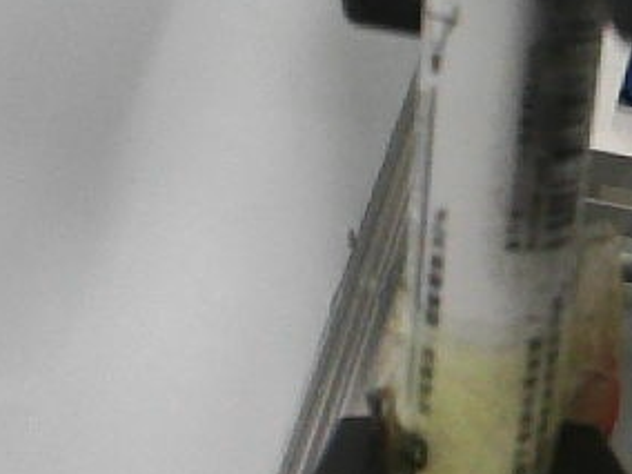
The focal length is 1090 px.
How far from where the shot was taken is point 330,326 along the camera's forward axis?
229 mm

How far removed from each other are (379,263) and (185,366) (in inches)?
1.74

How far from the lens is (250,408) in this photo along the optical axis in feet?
0.715

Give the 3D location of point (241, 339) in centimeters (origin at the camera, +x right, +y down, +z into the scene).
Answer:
(-1.4, 2.0, 22.3)

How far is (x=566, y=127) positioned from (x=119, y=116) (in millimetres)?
165

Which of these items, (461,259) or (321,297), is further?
(321,297)

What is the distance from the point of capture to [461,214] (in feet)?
0.285

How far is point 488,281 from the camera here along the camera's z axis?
0.290ft

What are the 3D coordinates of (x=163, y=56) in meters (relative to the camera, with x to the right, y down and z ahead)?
(-0.032, -0.039, 0.243)

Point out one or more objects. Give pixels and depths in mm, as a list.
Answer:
- marker [492,216]: 86 mm

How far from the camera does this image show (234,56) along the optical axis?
245 millimetres

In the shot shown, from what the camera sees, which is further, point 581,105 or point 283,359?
point 283,359

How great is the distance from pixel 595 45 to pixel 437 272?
22mm

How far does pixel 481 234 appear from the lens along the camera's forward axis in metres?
0.087

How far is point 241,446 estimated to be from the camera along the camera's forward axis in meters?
0.214

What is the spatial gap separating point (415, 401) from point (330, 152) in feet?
0.484

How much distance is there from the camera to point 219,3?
0.250 m
